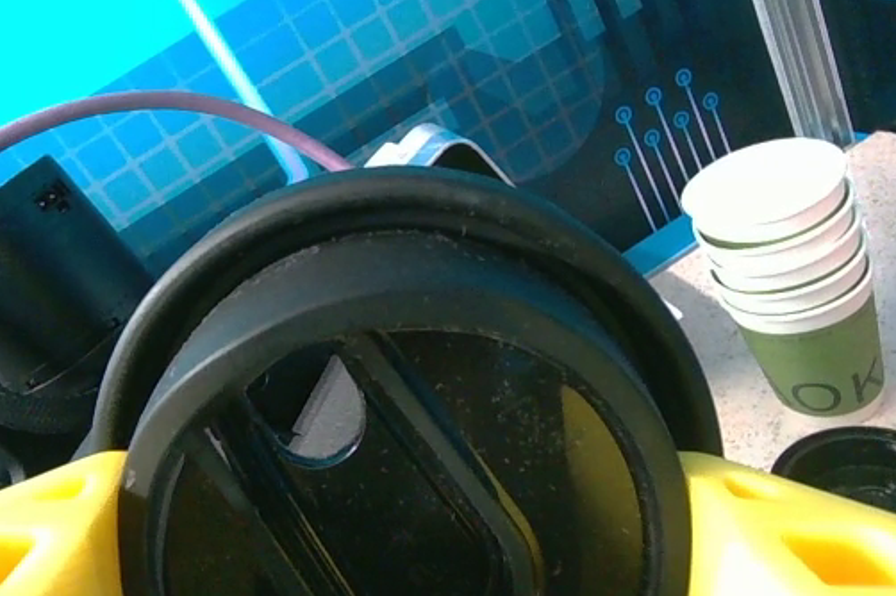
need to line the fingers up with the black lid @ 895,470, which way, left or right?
Right.

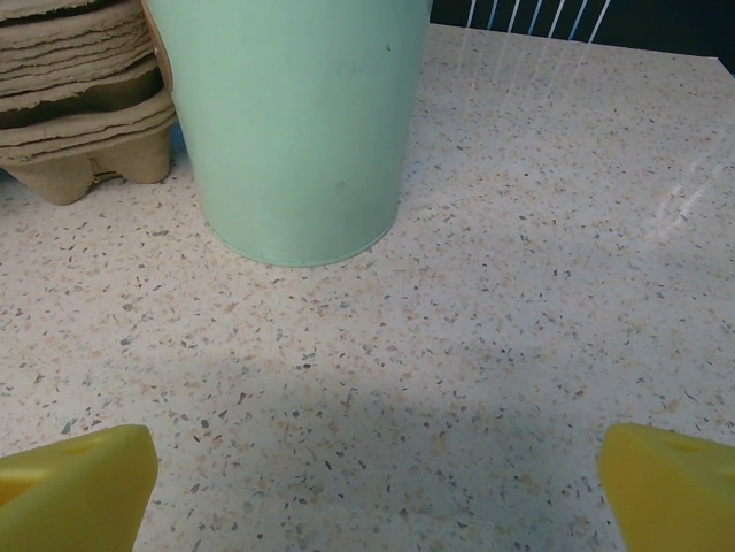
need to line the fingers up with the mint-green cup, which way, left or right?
Left.

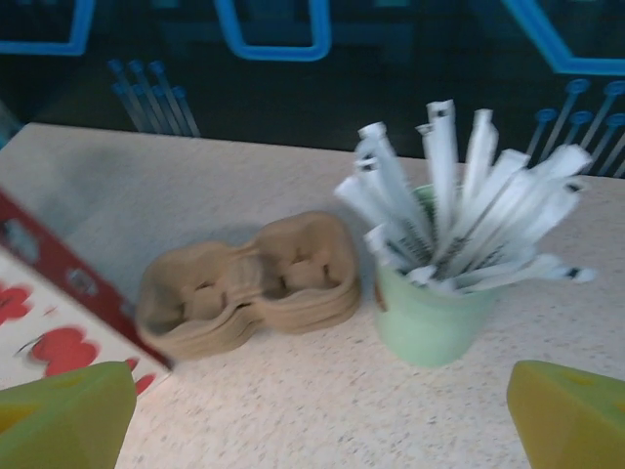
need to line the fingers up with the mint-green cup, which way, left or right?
Right.

